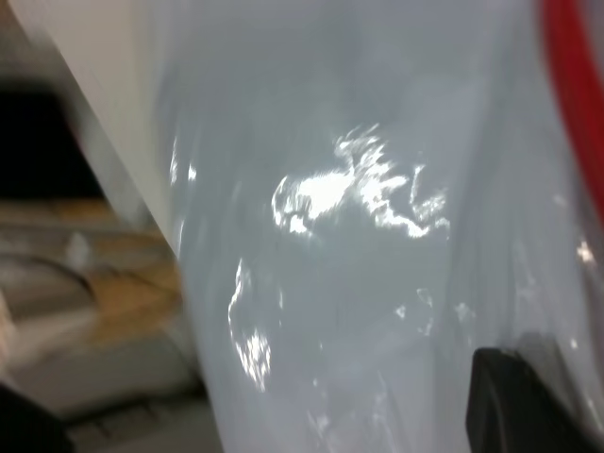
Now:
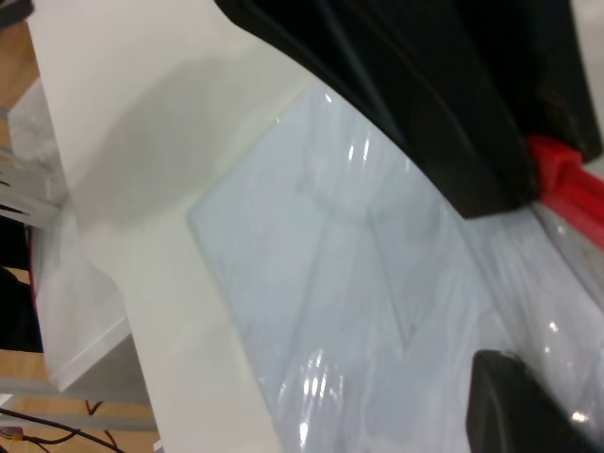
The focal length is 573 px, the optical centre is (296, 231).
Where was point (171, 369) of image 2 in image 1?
[101, 96]
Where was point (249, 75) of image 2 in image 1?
out of view
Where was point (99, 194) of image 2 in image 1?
out of view
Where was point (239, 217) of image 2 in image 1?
out of view
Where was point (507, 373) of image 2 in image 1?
on the gripper
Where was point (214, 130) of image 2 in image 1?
out of view
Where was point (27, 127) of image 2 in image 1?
out of view
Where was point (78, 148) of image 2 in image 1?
out of view
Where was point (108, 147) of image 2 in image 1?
out of view
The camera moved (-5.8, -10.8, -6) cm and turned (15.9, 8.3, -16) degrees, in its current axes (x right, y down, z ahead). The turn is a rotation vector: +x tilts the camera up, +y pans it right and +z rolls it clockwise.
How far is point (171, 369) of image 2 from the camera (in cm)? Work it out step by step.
In image 1: (101, 96)
Lens distortion: small
Corrected for the turn = (101, 96) rotated by (-15.9, -8.3, 16) degrees = (38, 192)
Shift in y = 192 − 369 = -177 px
Pixels from centre = 192 − 231 = -39 px
Depth = (focal length × move down − pixels from centre × move ahead) ÷ shift = (573 × (-10.8) − (-39) × (-6)) ÷ (-177) = (-6188.4 − 234) ÷ (-177) = -6422.4 ÷ (-177) = 36.3 cm
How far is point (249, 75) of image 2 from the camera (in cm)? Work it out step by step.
In image 1: out of view, so can't triangulate
Depth ≈ 39.4 cm
